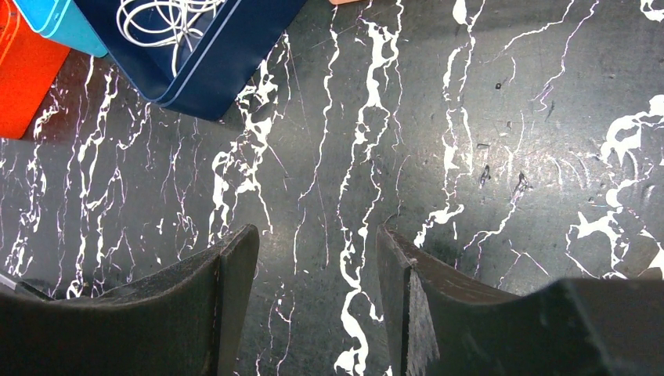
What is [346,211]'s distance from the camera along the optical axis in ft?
0.834

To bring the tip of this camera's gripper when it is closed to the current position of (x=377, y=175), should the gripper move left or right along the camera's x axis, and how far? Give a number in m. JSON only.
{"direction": "right", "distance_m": 0.040}

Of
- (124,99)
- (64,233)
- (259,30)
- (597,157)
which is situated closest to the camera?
(597,157)

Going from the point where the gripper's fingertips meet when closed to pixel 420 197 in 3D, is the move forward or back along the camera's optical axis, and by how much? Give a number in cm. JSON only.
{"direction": "forward", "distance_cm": 8.2}

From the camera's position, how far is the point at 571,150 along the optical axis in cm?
19.6

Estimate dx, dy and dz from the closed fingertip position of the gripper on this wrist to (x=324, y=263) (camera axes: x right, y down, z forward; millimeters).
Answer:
(2, 38, 111)

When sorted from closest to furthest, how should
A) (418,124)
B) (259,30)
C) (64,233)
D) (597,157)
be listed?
1. (597,157)
2. (418,124)
3. (259,30)
4. (64,233)

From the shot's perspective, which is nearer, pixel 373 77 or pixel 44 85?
pixel 373 77

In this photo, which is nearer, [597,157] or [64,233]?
[597,157]

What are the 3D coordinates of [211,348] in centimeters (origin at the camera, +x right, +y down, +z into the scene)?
(-3.3, 4.2, 9.0)

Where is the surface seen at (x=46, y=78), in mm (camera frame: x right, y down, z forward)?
(-359, -142, 421)

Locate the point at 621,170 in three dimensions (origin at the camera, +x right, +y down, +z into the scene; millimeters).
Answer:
(160, -12, 186)

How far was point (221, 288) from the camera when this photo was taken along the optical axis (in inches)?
3.88

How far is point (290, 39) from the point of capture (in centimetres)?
28.0

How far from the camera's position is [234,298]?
112mm

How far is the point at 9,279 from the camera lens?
46.3 centimetres

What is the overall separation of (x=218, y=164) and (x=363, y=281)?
0.167 m

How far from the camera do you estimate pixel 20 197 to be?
0.456m

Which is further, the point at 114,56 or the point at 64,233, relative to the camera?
the point at 64,233

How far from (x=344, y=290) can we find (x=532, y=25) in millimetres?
214

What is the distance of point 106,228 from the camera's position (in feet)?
1.232

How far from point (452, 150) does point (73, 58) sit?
461 mm

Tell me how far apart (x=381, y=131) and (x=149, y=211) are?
0.253 m

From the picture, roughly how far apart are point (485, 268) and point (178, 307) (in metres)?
0.193

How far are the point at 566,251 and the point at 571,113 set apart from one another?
0.262ft

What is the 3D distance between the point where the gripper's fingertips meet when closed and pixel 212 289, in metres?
0.063

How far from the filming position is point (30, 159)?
17.60 inches
